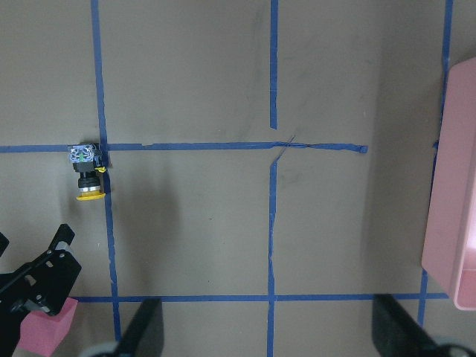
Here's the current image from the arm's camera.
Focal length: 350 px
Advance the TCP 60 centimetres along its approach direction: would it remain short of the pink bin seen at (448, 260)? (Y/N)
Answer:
N
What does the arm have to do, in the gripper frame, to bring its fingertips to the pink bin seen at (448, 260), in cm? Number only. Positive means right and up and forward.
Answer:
(25.6, -7.6, 28.1)
